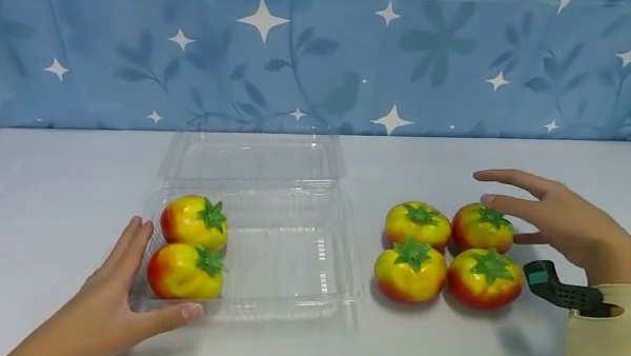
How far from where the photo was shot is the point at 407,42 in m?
0.65

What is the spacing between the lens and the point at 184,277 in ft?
1.51

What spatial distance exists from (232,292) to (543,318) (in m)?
0.33

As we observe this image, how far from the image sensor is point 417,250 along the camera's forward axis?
505 mm

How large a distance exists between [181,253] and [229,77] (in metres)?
0.31

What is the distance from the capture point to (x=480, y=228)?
53.2 centimetres

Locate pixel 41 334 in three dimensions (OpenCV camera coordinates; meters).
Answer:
(-0.219, 0.139, 0.406)

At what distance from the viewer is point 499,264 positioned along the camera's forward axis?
0.49 metres

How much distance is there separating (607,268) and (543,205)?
0.264 feet

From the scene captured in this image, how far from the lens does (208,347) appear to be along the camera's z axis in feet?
1.58

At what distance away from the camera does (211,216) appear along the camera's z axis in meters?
0.54

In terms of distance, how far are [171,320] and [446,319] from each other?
273 millimetres

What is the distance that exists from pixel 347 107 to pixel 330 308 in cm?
34.0

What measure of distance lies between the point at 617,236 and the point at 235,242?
0.40m

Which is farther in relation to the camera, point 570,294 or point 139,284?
point 139,284

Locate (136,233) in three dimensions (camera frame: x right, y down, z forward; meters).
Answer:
(-0.178, 0.062, 0.503)

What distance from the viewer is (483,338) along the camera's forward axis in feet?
1.62

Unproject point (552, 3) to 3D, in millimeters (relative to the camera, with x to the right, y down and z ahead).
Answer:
(297, -243, 607)

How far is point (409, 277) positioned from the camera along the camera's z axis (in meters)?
0.49

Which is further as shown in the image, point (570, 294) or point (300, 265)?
point (300, 265)
